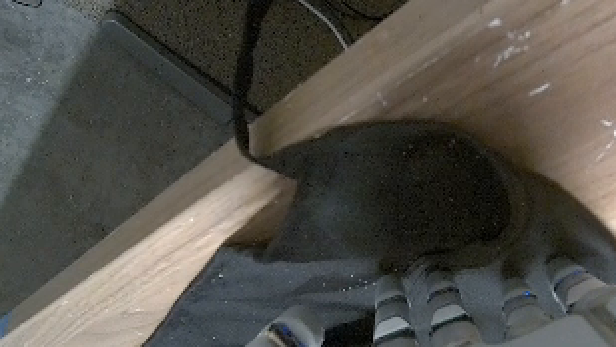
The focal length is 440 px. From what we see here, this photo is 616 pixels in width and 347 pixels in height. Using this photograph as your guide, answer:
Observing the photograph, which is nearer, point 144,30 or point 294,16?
point 294,16

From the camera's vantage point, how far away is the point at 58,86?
1198 millimetres

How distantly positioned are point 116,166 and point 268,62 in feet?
1.463

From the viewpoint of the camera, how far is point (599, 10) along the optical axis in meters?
0.097

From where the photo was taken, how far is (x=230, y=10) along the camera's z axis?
49.87 inches

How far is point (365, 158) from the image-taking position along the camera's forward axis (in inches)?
5.50

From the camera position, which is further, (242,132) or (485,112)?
(242,132)

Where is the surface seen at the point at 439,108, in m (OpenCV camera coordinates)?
(0.039, -0.017, 0.126)

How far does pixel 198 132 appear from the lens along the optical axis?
139.1 centimetres

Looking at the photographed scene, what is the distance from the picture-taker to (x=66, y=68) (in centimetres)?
122.7

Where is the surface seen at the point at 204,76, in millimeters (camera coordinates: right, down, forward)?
(-279, -246, 1405)

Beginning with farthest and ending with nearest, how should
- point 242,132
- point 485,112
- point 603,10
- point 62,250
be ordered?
point 62,250
point 242,132
point 485,112
point 603,10

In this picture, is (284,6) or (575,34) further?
(284,6)

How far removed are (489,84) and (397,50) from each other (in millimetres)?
26

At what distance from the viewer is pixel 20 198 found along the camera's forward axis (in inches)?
41.68

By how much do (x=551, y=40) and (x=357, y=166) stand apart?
64mm

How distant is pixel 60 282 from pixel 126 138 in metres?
0.999

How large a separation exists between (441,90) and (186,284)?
0.600 feet

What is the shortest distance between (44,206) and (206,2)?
59.1cm

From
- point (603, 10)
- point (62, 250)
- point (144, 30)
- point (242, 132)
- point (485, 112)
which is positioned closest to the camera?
point (603, 10)

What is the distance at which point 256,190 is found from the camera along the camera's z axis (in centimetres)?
17.0

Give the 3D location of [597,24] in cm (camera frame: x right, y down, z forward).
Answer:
(6.9, -3.3, 9.9)

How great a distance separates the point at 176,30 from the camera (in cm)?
133.8
